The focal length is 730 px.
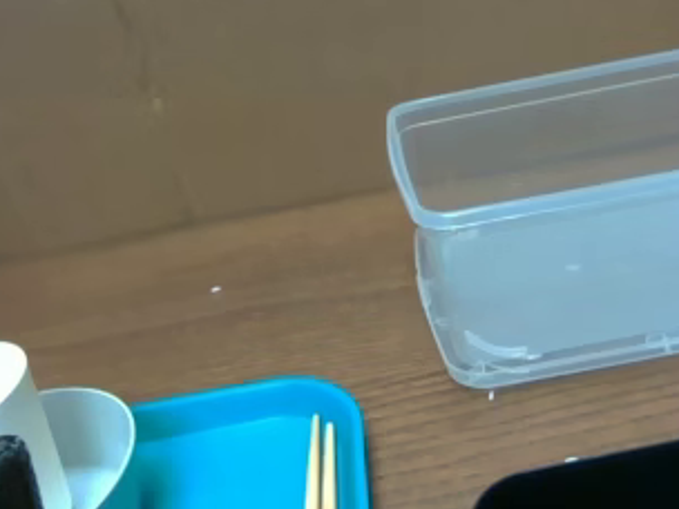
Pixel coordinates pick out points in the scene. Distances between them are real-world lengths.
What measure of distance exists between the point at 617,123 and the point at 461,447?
26.7 cm

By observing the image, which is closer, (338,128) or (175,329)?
(175,329)

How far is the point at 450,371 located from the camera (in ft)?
1.329

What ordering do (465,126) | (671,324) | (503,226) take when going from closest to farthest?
(503,226) < (671,324) < (465,126)

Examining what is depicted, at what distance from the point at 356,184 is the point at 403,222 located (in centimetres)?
8.1

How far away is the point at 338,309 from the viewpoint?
19.19 inches

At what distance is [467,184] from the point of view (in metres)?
0.511

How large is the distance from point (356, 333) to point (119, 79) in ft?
0.989

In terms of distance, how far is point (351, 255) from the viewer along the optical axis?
1.802ft

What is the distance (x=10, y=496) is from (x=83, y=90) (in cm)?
55.6

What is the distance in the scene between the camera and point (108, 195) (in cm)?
64.5

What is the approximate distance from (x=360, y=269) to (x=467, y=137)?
0.121 m

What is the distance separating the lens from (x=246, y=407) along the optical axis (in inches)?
15.76

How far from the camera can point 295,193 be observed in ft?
2.112

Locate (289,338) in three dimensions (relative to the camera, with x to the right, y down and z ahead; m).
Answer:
(-0.031, 0.053, 0.470)

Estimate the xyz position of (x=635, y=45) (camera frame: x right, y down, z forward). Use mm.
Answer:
(245, -172, 575)

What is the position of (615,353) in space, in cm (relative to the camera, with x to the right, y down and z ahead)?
(14.6, 5.2, 37.8)

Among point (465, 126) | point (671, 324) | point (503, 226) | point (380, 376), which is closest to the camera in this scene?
point (503, 226)

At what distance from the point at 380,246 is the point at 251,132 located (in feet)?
0.518

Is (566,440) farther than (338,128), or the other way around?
(338,128)

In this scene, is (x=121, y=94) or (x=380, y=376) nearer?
(x=380, y=376)

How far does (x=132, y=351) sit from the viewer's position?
1.626ft

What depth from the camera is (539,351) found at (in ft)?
1.260
